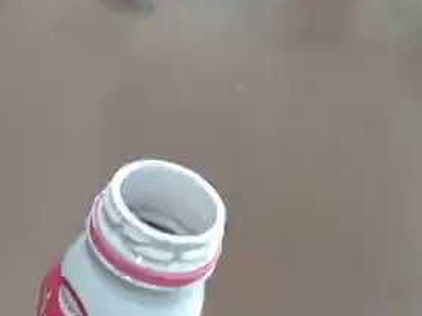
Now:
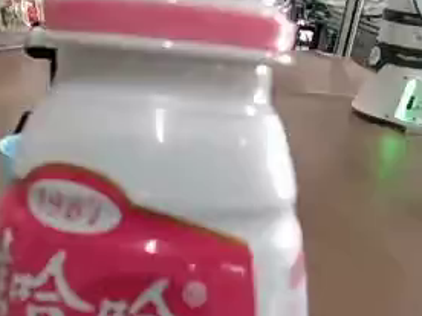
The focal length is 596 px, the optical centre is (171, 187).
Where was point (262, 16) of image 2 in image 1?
moved
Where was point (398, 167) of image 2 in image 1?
out of view
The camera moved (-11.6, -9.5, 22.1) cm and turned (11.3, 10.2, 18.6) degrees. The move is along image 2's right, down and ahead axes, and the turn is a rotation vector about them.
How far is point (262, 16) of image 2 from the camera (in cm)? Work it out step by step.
Same point in image 1: it moved, so can't triangulate
Depth ≈ 8.2 cm
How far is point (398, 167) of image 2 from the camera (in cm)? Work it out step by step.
Same point in image 1: out of view, so can't triangulate
Depth ≈ 90.9 cm
